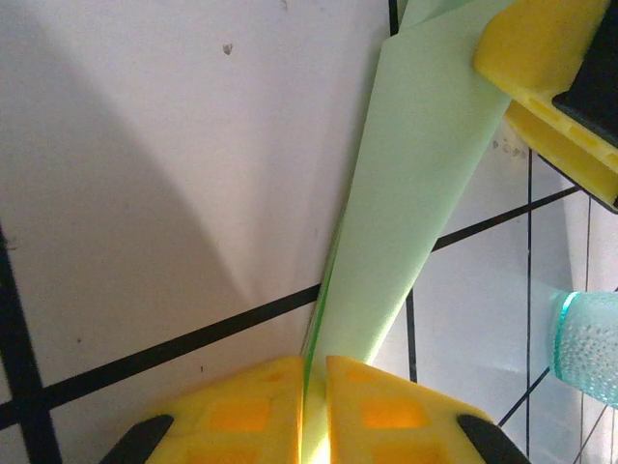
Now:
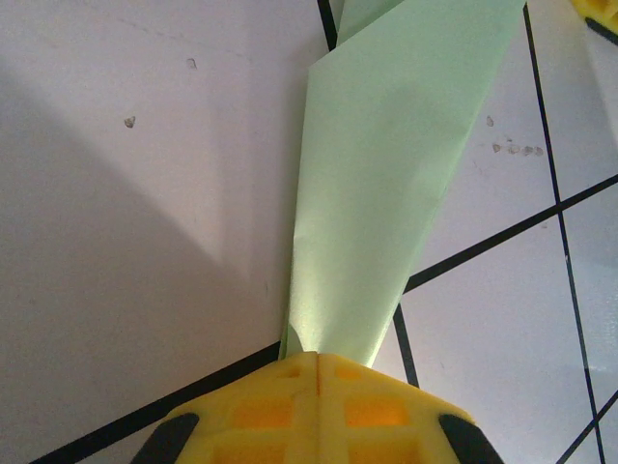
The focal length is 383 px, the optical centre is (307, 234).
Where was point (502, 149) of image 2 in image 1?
[499, 146]
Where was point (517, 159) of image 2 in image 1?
[508, 157]
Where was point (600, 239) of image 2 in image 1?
[552, 240]
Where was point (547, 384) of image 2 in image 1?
[502, 357]
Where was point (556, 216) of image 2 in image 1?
[527, 214]
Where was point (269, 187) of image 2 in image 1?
[331, 140]
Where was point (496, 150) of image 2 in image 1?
[495, 146]
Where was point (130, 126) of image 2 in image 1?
[227, 53]
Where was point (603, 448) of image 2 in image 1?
[529, 415]
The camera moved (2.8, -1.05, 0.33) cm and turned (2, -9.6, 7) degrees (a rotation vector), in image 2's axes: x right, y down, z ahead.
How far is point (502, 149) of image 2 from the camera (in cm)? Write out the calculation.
In image 1: (499, 146)
Lens distortion: small
Without the rotation = (499, 146) rotated by (-2, 9.6, -7) degrees = (572, 123)
Disparity in x = 572 - 502 = 70 px
Pixels from centre = 572 - 307 = 265 px
Depth = (focal length * move right - pixels from centre * move ahead) / disparity = (383 * 2.8 - 265 * 0.33) / 70 = (1072.4 - 87.45) / 70 = 984.95 / 70 = 14.1 cm
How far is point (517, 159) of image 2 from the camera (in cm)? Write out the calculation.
In image 1: (508, 157)
Lens distortion: small
Without the rotation = (508, 157) rotated by (-2, 9.6, -7) degrees = (585, 133)
Disparity in x = 585 - 517 = 68 px
Pixels from centre = 585 - 307 = 278 px
Depth = (focal length * move right - pixels from centre * move ahead) / disparity = (383 * 2.8 - 278 * 0.33) / 68 = (1072.4 - 91.74) / 68 = 980.66 / 68 = 14.4 cm
